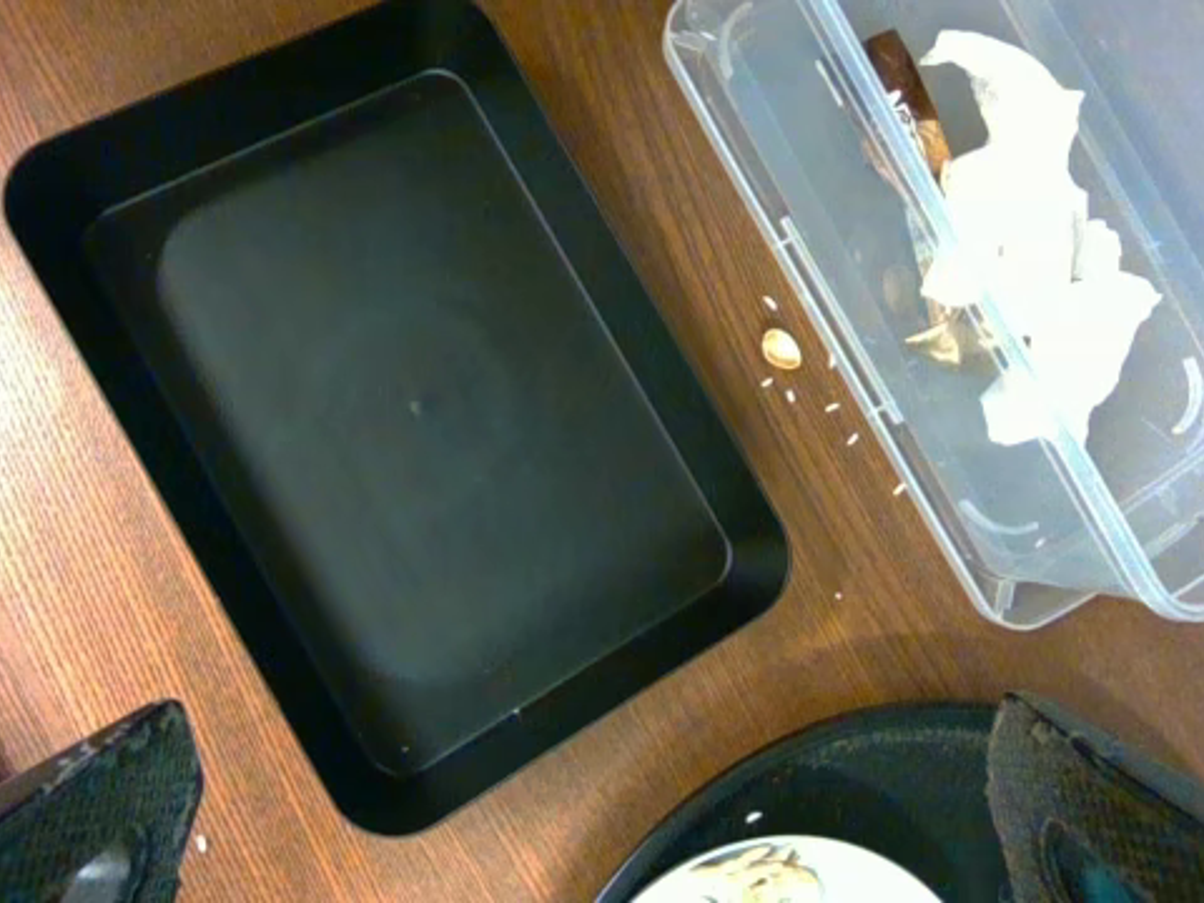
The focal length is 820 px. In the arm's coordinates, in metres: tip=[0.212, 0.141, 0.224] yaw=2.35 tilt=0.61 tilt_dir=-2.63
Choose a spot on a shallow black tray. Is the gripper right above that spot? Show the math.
Shallow black tray: pixel (427, 430)
Going straight down, the gripper lands at: (488, 613)
Offset right in the picture ≈ -0.027 m
Offset up in the picture ≈ 0.073 m
Picture right, in the arm's axes = (cos(yaw), sin(yaw)) = (cos(2.35), sin(2.35)) = (-0.703, 0.711)
Picture up, in the arm's axes = (-sin(yaw), cos(yaw)) = (-0.711, -0.703)
Move = offset right · picture right + offset up · picture up = -0.027 · (-0.703, 0.711) + 0.073 · (-0.711, -0.703) = (-0.033, -0.071) m
Target = tip + move = (0.212, 0.141) + (-0.033, -0.071) = (0.179, 0.070) m
Distance to move = √((-0.033)² + (-0.071)²) = 0.078 m
Lined up (within 0.02 m)? 0.078 ≥ 0.02, so no
